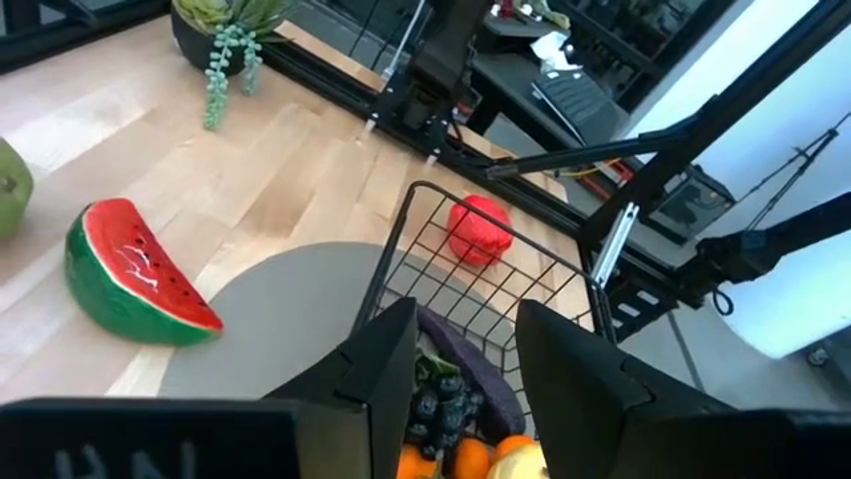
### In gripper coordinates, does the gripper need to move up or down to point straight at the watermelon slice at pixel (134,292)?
Down

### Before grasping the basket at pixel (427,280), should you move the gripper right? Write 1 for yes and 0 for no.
0

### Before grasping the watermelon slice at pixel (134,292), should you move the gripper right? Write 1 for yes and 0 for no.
0

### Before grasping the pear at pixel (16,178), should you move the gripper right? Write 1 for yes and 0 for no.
0

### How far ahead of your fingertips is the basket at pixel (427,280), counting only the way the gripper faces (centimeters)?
Roughly 36.6 centimeters

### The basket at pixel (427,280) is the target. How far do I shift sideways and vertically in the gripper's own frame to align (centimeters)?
Left: 1.4 centimeters and down: 15.7 centimeters

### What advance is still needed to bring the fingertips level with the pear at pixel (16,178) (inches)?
Roughly 7.6 inches

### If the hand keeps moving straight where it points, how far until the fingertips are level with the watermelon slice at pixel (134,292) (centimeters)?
Roughly 16.7 centimeters

